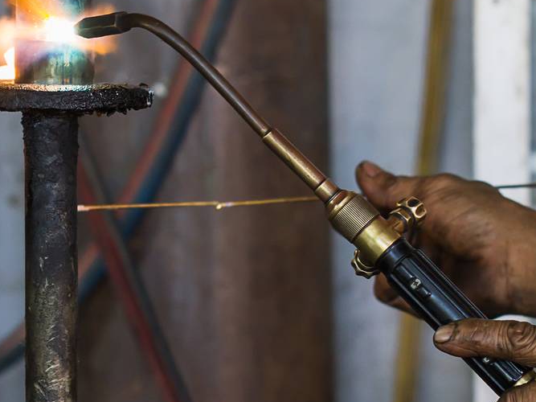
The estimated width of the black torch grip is 0.03 m.
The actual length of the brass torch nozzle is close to 0.22 m.
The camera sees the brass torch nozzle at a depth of 1.37 m.
